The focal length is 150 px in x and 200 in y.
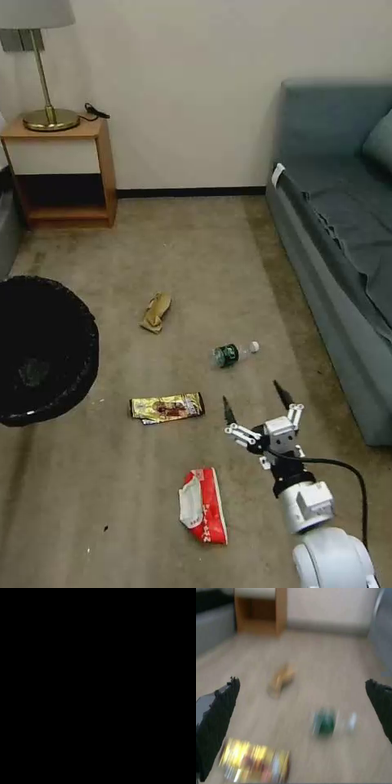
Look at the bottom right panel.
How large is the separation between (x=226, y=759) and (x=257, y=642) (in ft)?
3.089

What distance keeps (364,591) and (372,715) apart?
1080 millimetres

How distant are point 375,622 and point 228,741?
3.883 feet

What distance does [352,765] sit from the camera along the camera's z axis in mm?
469

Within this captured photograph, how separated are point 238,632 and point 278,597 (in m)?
0.462

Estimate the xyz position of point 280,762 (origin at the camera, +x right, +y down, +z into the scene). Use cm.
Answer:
(-4.1, 17.0, 45.4)

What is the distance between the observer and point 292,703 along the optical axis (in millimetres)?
686

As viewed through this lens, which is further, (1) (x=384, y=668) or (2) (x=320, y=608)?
(2) (x=320, y=608)

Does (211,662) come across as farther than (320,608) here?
No

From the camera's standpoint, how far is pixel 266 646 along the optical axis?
120.9cm

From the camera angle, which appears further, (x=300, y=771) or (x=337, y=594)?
(x=337, y=594)

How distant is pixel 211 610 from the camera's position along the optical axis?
3.705 ft

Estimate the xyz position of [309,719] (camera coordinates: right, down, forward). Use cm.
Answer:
(6.3, 10.0, 61.1)

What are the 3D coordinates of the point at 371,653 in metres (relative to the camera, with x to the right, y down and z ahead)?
(0.591, -0.188, 1.177)

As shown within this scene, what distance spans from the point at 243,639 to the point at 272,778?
3.663 feet

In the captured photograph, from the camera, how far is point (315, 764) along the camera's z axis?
1.527 ft

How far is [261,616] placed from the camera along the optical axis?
1629 mm

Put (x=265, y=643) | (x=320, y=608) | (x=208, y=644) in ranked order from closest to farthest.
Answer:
1. (x=208, y=644)
2. (x=265, y=643)
3. (x=320, y=608)

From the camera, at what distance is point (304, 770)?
450mm

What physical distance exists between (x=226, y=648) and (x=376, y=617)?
1.144 meters

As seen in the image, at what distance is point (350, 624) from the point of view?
1.493 meters

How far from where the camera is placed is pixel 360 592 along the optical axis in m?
1.388

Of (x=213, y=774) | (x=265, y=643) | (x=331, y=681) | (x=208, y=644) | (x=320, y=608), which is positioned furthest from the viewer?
(x=320, y=608)
